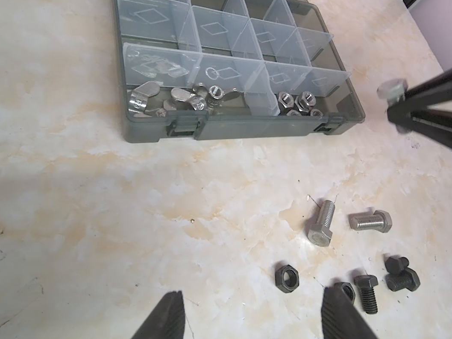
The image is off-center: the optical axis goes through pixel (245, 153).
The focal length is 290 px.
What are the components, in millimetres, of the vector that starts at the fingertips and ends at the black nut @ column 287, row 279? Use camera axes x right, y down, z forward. (39, 75, 190)
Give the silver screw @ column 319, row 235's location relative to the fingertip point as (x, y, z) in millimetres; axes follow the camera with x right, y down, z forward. (74, 39, 208)
